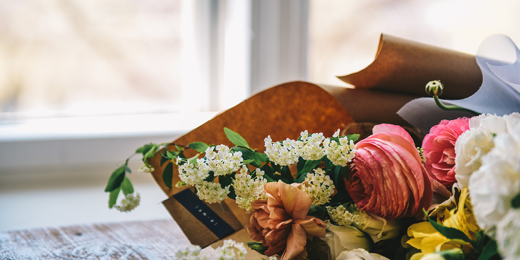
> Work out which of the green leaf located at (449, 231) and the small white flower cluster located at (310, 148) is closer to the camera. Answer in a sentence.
In this photo, of the green leaf located at (449, 231) and the small white flower cluster located at (310, 148), the one closer to the camera is the green leaf.
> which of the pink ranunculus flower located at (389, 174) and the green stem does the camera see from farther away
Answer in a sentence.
Comparing the pink ranunculus flower located at (389, 174) with the green stem, the object at greater depth is the green stem.
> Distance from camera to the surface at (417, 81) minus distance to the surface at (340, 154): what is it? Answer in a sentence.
With the surface at (340, 154) set to zero depth, the surface at (417, 81) sits at 0.152 m.
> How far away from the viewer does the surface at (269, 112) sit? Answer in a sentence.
Measured from the camera, the surface at (269, 112) is 0.527 m away.
